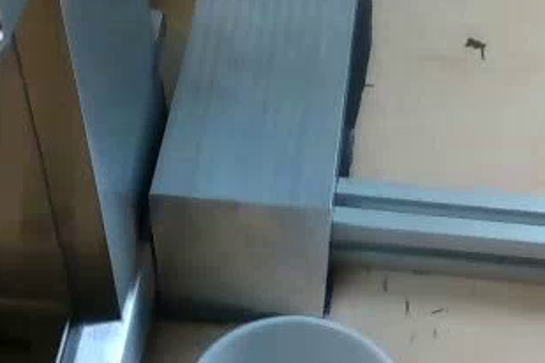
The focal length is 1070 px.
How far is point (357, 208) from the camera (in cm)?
50.5
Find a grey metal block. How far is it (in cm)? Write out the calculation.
Pixel: (242, 191)
Endpoints: (178, 86), (343, 104)
Size in pixels = sqrt((343 - 178)^2 + (104 - 86)^2) = 166 px
Physical size ≈ 7.4 cm
Depth = focal length * physical size / size in pixels = 1070 * 7.4 / 166 = 47.7 cm
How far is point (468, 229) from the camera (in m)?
0.496
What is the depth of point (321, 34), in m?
0.500
